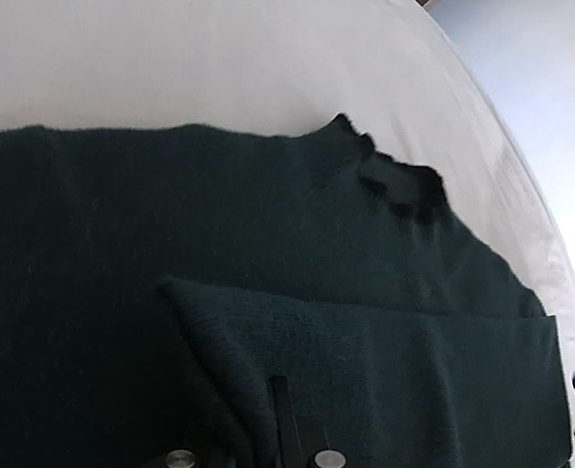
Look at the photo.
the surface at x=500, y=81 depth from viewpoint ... 58.1 in.
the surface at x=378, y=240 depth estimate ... 8.6 in.
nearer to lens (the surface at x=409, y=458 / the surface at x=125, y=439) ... The surface at x=125, y=439.
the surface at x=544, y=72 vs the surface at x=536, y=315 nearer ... The surface at x=536, y=315.
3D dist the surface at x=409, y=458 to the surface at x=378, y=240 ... 4.8 in.
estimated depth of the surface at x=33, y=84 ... 5.3 in.
